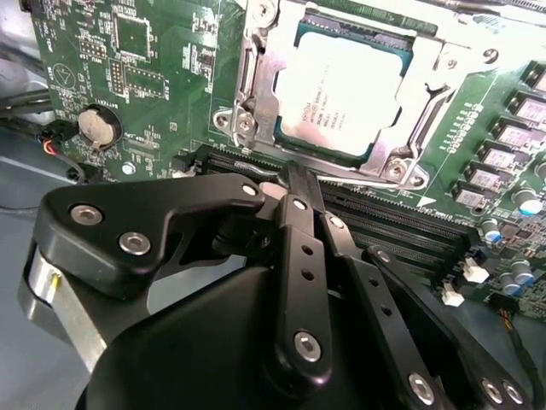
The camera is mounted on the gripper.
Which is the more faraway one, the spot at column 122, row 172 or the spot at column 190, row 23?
the spot at column 122, row 172
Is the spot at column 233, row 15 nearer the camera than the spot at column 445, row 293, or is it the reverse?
the spot at column 233, row 15
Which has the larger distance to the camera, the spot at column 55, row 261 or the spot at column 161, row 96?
the spot at column 161, row 96
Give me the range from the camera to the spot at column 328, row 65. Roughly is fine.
13 cm
